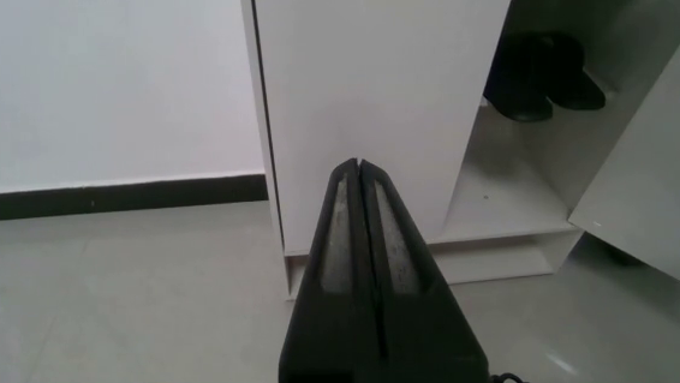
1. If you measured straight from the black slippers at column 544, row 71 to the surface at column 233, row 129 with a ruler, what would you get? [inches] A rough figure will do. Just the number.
20
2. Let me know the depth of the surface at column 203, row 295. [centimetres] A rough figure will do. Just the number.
67
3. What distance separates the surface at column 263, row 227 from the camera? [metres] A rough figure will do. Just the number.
0.77
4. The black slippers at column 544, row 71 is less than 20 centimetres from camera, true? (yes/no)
no
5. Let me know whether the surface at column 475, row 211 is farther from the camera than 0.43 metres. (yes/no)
yes
